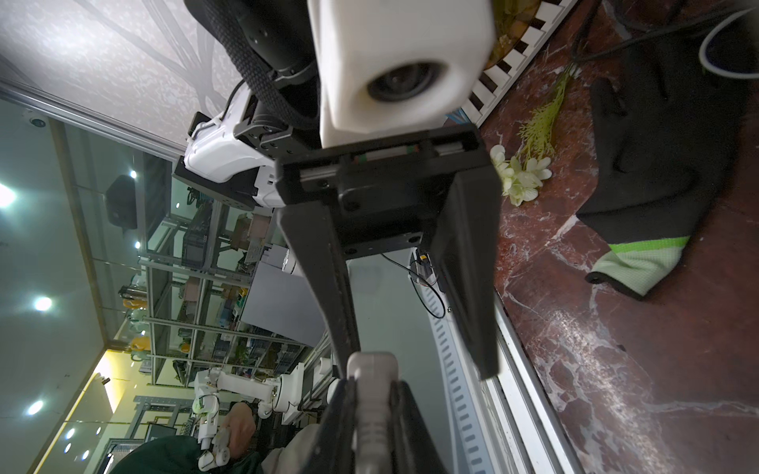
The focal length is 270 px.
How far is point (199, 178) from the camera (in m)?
0.36
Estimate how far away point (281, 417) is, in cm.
94.1
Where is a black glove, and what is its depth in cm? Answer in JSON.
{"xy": [665, 127], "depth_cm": 24.2}
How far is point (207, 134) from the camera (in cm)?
28.3
